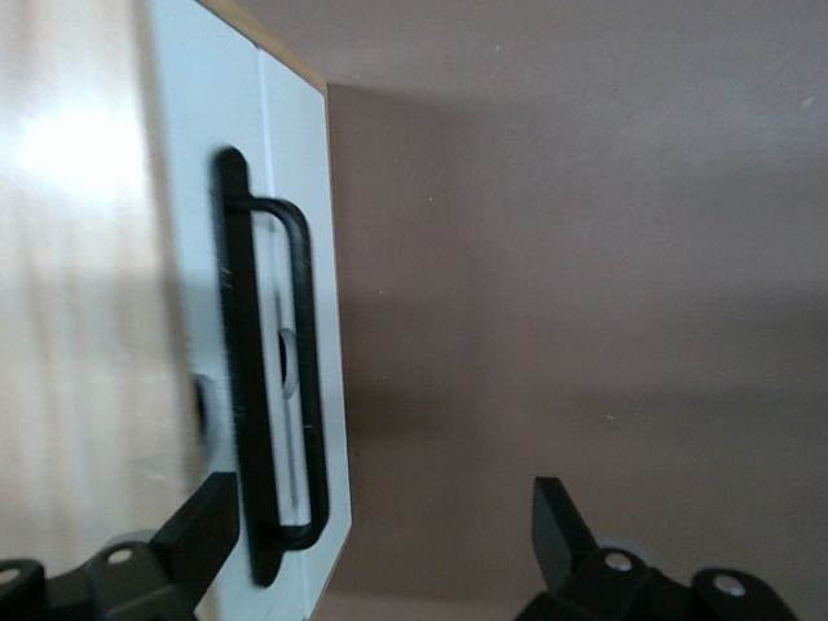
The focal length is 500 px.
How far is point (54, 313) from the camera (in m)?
0.173
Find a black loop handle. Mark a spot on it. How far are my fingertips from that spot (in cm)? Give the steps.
Where the fingertips would meet: pixel (386, 505), depth ≈ 16.4 cm
Black loop handle: pixel (272, 540), depth ≈ 22.5 cm
Forward = object depth - fingertip depth = 22.5 - 16.4 = 6.1 cm
Right of the fingertips ≈ -5.6 cm
Down from the fingertips ≈ 3.9 cm
Straight-line distance = √(forward² + right² + down²) = √(6.1² + (-5.6)² + 3.9²) = 9.2 cm
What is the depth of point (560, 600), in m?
0.088
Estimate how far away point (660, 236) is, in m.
0.341
